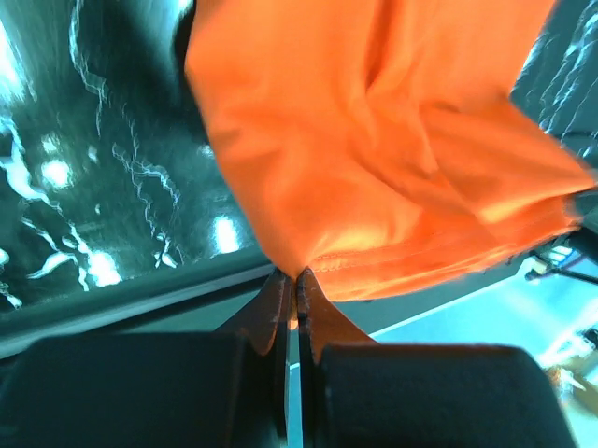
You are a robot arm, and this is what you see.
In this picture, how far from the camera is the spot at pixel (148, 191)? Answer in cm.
19 centimeters
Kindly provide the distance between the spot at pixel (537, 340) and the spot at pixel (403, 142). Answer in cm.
68 centimeters
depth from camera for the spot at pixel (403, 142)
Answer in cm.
21 centimeters
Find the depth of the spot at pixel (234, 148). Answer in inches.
6 inches
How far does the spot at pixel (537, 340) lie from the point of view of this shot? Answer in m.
0.69 meters
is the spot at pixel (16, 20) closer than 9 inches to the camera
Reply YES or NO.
YES
